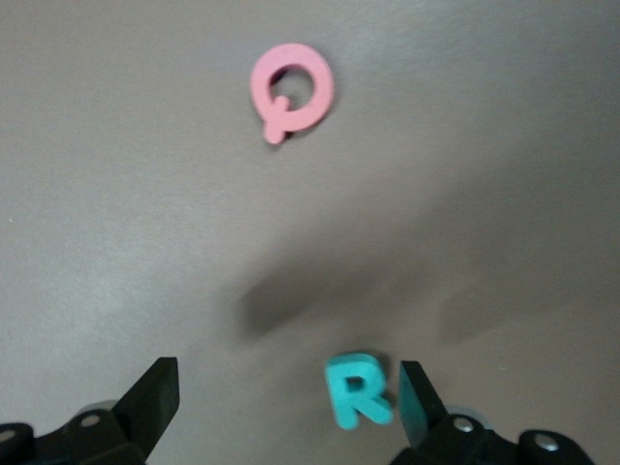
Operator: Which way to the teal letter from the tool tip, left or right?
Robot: right
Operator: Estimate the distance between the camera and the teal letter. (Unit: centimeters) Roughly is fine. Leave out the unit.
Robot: 17
